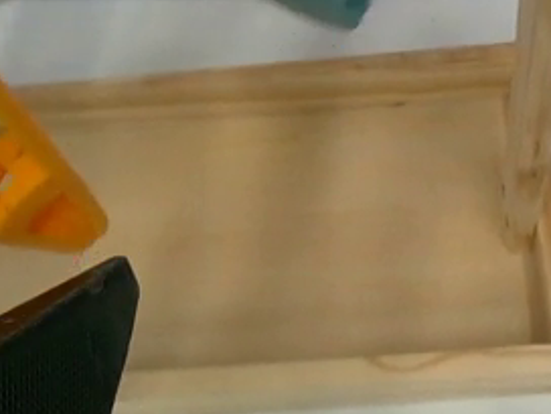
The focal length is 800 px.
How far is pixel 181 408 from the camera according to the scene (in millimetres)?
511

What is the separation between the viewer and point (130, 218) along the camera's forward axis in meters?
0.598

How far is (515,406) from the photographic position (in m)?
0.482

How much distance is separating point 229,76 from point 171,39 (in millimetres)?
115

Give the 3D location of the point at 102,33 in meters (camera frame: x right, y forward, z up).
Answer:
(-0.145, 0.697, 0.148)

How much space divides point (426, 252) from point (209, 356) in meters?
0.159

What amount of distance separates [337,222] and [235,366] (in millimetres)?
119

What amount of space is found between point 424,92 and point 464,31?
7.3 centimetres

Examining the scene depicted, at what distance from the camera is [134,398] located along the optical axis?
490mm

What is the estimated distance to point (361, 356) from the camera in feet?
1.683

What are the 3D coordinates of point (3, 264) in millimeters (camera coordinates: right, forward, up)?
(-191, 602, -40)

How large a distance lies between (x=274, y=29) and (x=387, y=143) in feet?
0.502

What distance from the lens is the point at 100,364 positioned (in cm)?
13.8

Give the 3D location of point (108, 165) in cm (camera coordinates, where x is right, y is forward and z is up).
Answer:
(-12.3, 62.3, 3.2)

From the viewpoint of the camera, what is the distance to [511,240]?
0.508 metres

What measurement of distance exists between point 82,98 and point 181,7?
13.8 cm

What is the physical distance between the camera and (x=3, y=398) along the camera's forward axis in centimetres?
10.7

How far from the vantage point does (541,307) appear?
477 mm
